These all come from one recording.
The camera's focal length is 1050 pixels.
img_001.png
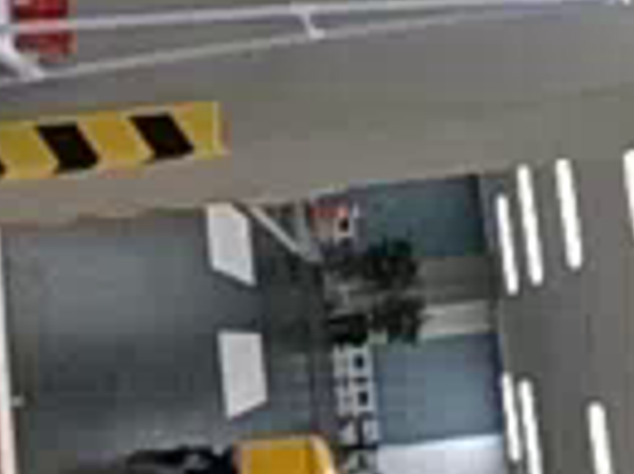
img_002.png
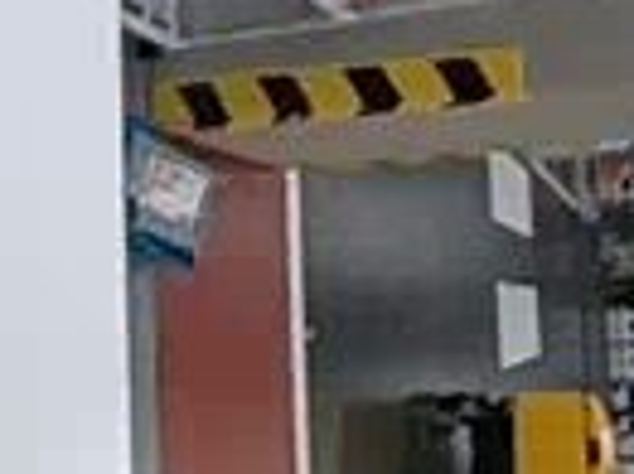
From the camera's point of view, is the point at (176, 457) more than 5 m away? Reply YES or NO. NO
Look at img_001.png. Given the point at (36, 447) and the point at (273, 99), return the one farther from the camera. point at (36, 447)
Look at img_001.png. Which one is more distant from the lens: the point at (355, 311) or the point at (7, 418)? point at (355, 311)
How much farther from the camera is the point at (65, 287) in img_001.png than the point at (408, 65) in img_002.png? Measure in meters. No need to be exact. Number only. 1.6
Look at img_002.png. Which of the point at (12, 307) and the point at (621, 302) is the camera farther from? point at (621, 302)
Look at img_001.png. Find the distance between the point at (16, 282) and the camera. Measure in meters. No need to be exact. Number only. 3.2
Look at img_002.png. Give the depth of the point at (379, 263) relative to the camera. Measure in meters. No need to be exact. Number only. 4.1
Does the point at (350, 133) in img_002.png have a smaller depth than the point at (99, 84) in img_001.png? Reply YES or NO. NO
